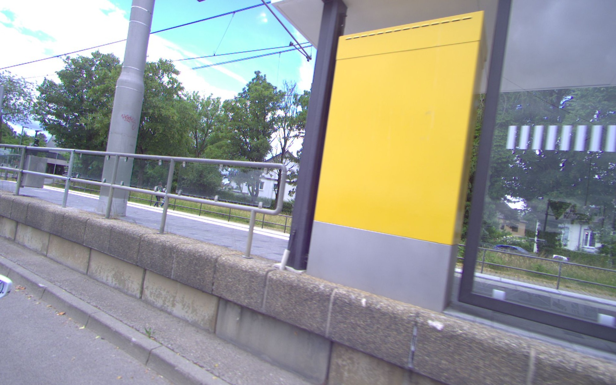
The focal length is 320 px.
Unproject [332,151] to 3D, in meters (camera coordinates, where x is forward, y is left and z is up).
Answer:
(2.66, -0.20, 0.40)

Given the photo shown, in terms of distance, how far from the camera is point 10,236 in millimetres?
5428

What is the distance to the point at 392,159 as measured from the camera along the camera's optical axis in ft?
7.83

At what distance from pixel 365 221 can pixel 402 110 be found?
0.86m

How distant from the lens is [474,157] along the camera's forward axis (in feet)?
7.38

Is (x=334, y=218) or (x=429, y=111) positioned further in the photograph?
(x=334, y=218)

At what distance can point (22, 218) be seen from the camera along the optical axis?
16.4 ft

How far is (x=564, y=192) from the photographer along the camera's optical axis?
49.0ft

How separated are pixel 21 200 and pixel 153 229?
10.4ft

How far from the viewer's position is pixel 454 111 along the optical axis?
2185 mm

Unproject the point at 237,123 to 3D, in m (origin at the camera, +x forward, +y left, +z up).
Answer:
(27.57, 6.22, 6.54)

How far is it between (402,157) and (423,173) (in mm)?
196

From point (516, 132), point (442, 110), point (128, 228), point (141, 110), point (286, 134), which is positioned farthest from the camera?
point (286, 134)

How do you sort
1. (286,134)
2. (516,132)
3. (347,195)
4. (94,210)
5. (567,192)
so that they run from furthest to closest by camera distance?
(286,134), (567,192), (94,210), (347,195), (516,132)

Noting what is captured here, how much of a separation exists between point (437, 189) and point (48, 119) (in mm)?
40206

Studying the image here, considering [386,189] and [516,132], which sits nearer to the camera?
[516,132]

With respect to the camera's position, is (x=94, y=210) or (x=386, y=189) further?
(x=94, y=210)

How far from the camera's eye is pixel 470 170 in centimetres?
225

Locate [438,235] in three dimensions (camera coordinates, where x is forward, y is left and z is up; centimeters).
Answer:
(216, -89, -23)

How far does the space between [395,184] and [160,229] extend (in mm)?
2774

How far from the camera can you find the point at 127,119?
4660 millimetres

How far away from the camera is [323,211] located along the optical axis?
266cm

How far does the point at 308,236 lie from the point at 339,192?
0.46 meters
